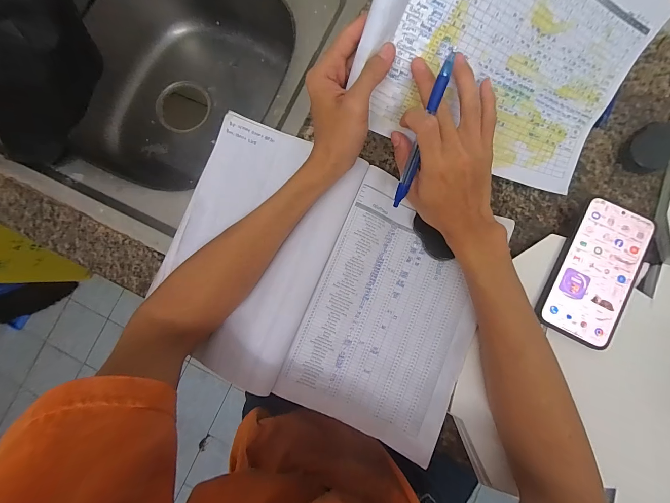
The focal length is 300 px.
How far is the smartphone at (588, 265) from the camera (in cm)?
33.9
